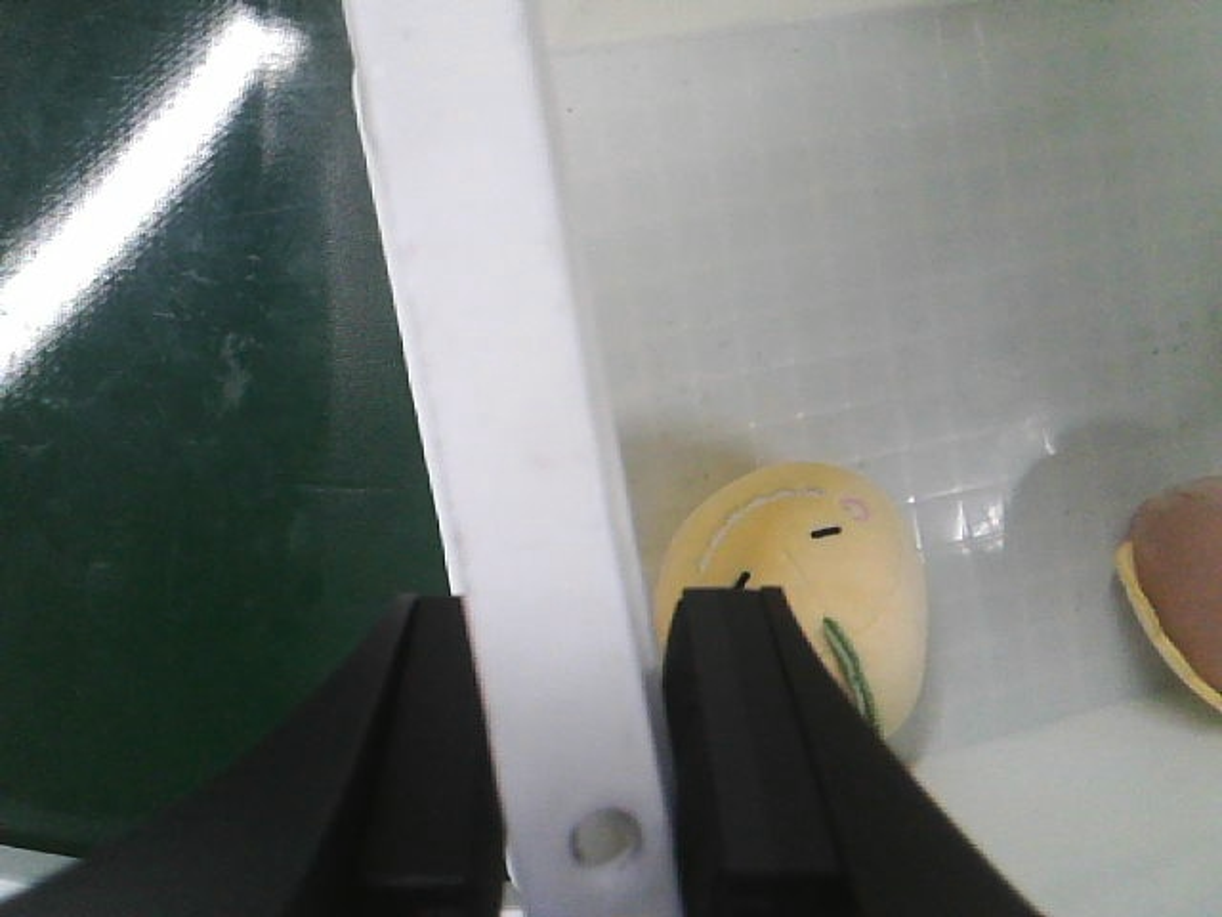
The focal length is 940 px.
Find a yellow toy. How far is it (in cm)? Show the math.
Pixel: (821, 574)
Edge pixels: (680, 526), (927, 628)
Span in pixels = √((927 − 680)² + (628 − 526)²) = 267 px
Real span ≈ 7.5 cm
Depth = focal length × real span ÷ span in pixels = 940 × 7.5 ÷ 267 = 26.4 cm
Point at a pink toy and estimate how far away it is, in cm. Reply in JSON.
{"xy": [1177, 602], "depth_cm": 30.9}
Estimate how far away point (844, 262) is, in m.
0.326
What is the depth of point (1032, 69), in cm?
33.4
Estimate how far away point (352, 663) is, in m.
0.092
